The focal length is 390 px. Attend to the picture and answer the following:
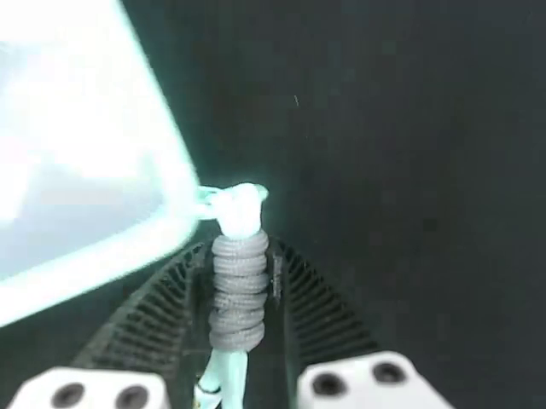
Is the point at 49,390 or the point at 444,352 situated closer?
the point at 49,390

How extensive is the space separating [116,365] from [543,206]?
0.705ft

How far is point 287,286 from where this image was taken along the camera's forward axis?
0.108m

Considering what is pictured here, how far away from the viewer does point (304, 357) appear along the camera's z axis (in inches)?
3.35

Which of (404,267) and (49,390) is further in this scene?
(404,267)

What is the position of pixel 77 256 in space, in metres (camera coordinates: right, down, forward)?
(-0.077, 0.023, 0.157)

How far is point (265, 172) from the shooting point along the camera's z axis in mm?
174

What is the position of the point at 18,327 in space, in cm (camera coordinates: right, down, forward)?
(-10.2, 5.3, 15.9)

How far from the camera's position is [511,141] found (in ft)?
0.641

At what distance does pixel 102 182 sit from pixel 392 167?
0.130 meters

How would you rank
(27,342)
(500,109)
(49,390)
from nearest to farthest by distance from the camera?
(49,390) < (27,342) < (500,109)

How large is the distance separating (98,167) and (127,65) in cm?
4.4

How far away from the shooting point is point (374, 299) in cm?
18.8

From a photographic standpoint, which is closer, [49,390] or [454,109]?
[49,390]

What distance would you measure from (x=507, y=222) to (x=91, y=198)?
0.199 metres

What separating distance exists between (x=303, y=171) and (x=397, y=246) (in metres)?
0.060

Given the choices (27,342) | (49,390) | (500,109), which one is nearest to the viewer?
(49,390)

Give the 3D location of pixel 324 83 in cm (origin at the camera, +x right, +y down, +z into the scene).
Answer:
(2.6, -5.2, 17.6)

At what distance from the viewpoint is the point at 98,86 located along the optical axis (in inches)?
6.22

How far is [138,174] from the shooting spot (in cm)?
16.3

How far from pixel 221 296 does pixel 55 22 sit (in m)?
0.126

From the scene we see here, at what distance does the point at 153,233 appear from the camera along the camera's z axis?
6.22 inches

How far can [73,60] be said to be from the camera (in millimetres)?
156
